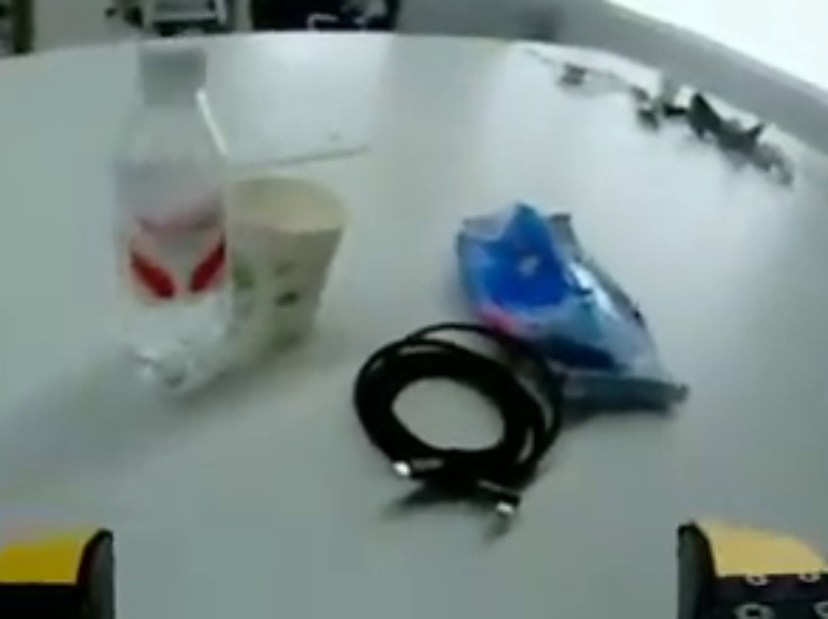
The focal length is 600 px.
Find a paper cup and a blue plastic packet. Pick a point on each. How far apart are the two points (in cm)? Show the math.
Paper cup: pixel (298, 241), depth ~ 31.0 cm
Blue plastic packet: pixel (535, 289), depth ~ 38.8 cm
Offset in the image plane ~ 14.8 cm
Depth offset = 38.8 - 31.0 = 7.8 cm
Straight-line distance = sqrt(offset in the image plane**2 + depth offset**2) = sqrt(14.8**2 + 7.8**2) = 16.7 cm
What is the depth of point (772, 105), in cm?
190.3
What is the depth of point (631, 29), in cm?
227.1
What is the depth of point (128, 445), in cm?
27.0
